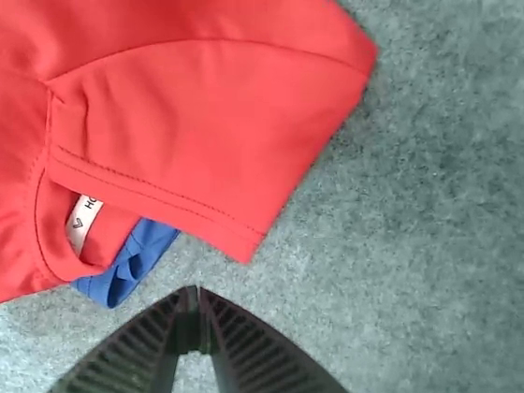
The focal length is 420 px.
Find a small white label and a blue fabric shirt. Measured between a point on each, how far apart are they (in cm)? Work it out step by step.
Small white label: pixel (88, 206), depth ≈ 18.9 cm
Blue fabric shirt: pixel (151, 238), depth ≈ 20.1 cm
Difference across the image ≈ 3.0 cm
Depth difference = 20.1 - 18.9 = 1.2 cm
Distance = √(difference across the image² + depth difference²) = √(3.0² + 1.2²) = 3.2 cm
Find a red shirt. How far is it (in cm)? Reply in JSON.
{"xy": [185, 112], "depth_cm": 17.5}
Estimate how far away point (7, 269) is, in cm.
18.3
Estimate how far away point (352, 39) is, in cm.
17.5
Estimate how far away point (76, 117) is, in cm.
15.3
